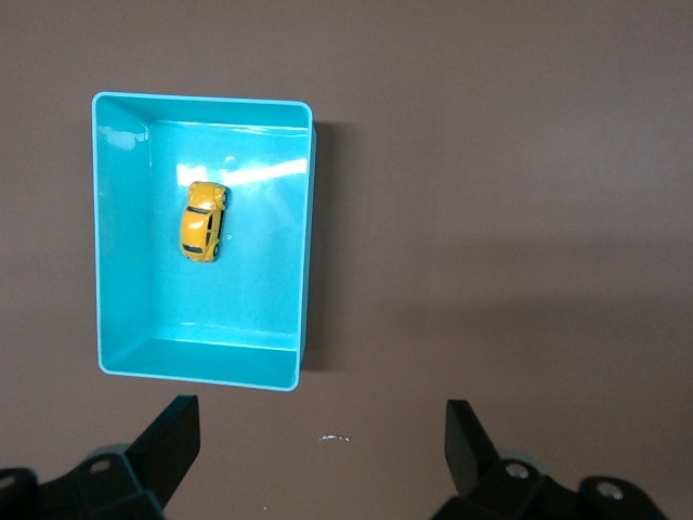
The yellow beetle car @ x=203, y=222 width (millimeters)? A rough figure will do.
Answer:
About 49 millimeters
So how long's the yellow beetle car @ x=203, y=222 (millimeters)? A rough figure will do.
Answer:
About 103 millimeters
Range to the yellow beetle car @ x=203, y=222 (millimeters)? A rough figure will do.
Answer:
About 526 millimeters
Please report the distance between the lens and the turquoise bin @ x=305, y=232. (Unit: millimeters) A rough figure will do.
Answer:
About 471 millimeters
